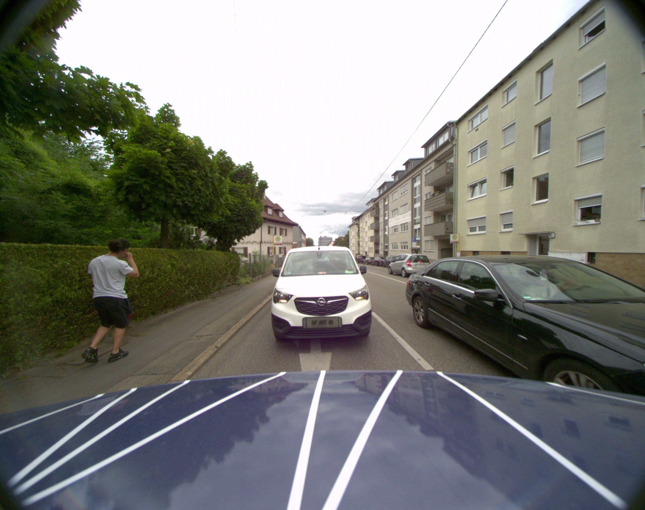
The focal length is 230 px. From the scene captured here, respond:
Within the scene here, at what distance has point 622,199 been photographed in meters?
9.58

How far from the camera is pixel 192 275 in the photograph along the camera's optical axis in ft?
21.7

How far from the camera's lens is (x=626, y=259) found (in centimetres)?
952

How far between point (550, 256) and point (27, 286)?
18.9 meters

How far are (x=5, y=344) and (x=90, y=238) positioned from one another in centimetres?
724

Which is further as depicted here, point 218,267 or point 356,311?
point 218,267

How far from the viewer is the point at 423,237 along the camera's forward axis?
27.6 m

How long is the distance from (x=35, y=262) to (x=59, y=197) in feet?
21.0

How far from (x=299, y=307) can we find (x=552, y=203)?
16.1 m

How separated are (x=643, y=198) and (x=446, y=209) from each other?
14.5 meters

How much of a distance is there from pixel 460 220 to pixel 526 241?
265 inches

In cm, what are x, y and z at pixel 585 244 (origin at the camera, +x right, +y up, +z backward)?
(1263, 62, -1094)

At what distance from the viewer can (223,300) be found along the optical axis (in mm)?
8174

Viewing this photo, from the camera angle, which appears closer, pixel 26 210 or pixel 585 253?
pixel 26 210

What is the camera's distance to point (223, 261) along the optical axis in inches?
357

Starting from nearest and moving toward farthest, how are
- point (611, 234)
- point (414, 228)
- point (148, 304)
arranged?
point (148, 304) → point (611, 234) → point (414, 228)

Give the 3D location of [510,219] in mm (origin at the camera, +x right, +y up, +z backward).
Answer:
(12589, 2584, -15253)

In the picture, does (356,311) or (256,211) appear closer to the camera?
(356,311)

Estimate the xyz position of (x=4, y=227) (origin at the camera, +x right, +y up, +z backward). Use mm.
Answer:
(-9889, 916, -7013)

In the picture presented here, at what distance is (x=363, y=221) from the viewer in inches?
2435

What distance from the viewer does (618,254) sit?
972cm

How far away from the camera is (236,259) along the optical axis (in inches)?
418

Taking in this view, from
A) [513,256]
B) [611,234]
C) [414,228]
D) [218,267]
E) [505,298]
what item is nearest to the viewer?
[505,298]
